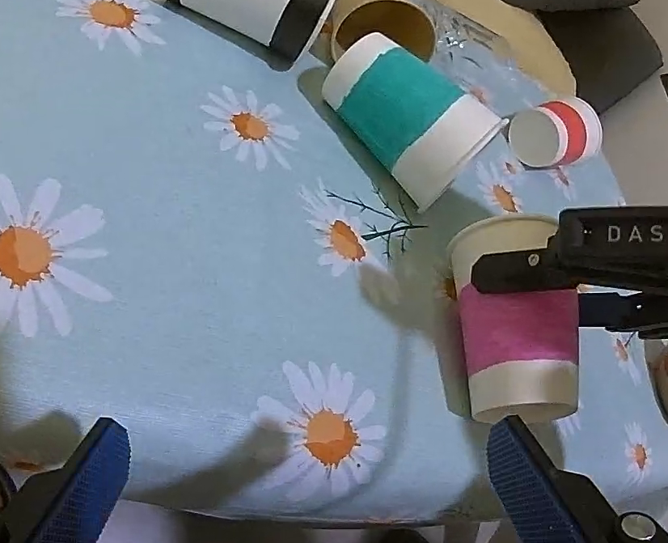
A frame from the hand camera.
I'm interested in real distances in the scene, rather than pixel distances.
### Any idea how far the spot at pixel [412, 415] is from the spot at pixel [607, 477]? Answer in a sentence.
From the spot at pixel [412, 415] to the spot at pixel [607, 477] it is 7.7 inches.

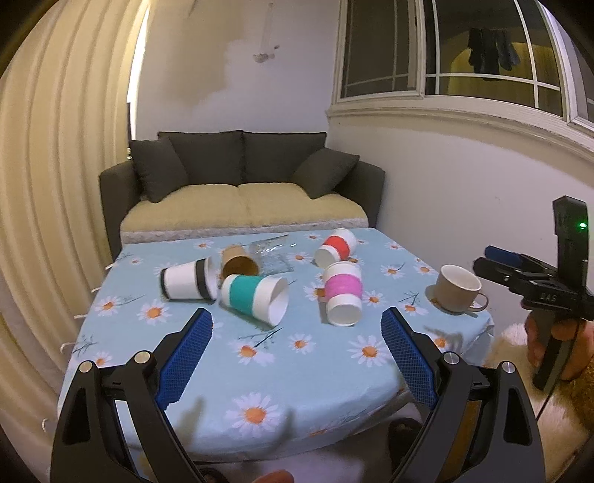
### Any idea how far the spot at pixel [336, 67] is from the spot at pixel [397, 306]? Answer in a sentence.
From the spot at pixel [336, 67] to the spot at pixel [397, 306] it is 67.2 inches.

